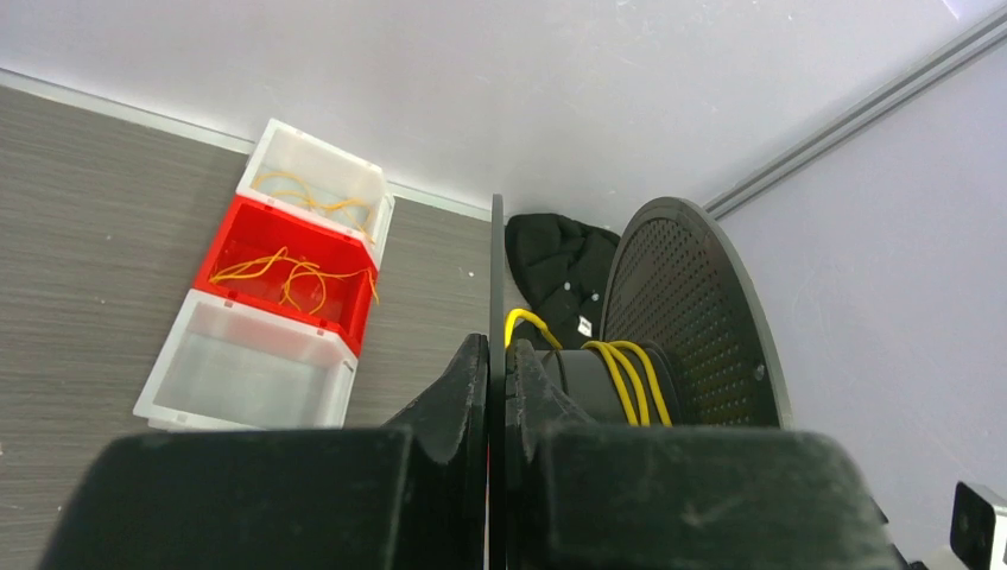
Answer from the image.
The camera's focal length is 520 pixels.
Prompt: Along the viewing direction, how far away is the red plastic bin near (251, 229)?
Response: Approximately 22.4 inches.

